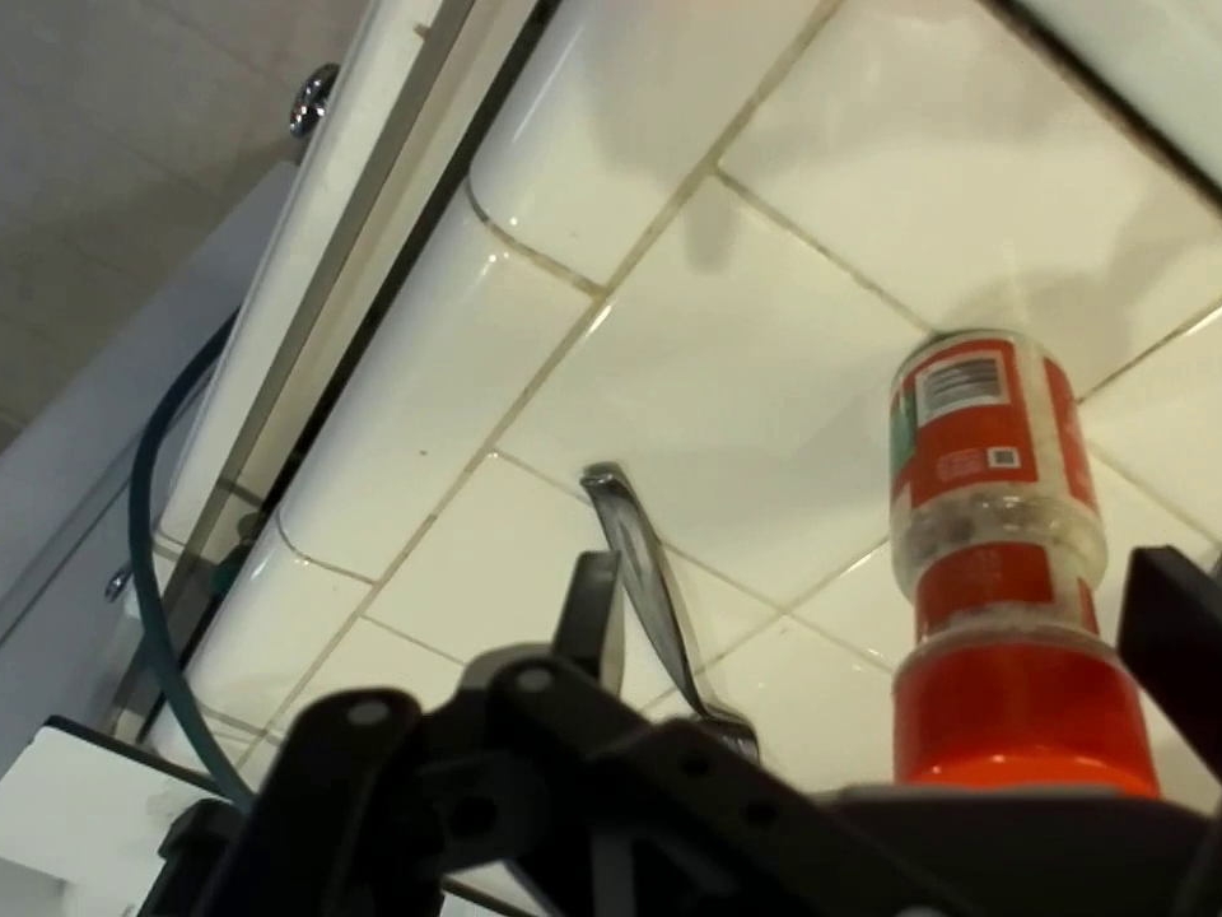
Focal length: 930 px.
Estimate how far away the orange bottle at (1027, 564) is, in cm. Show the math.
True size: about 4.2 cm
Opposite edges: (893, 566), (1107, 563)
Size in the image = sqrt((1107 - 893)^2 + (566 - 563)^2) = 214 px
Depth = focal length * true size / size in the image = 930 * 4.2 / 214 = 18.3 cm
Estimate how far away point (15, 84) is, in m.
1.222
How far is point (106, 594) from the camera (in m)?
0.612
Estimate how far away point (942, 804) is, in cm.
9.4
